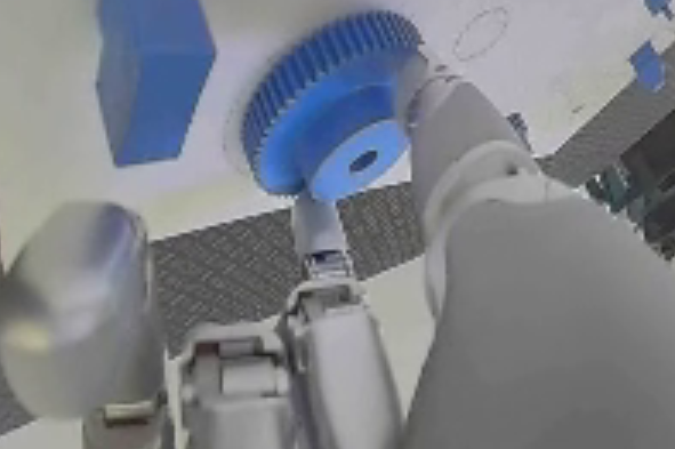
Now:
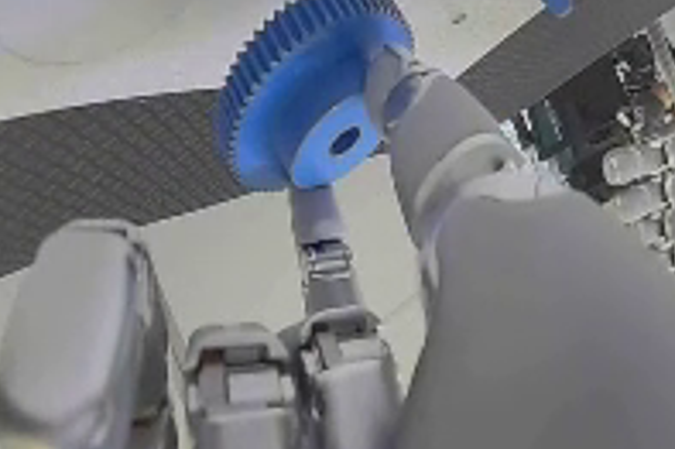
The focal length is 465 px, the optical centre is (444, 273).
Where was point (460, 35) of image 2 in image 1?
[568, 118]
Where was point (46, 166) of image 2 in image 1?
[223, 265]
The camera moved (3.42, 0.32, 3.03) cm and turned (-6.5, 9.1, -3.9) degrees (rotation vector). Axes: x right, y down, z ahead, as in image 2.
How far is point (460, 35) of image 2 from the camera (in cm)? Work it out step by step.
Match in image 1: (568, 118)
Lens distortion: too large to triangulate
Depth ≈ 28.7 cm
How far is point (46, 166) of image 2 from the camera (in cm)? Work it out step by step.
Match in image 1: (223, 265)
Lens distortion: too large to triangulate
Depth ≈ 14.8 cm
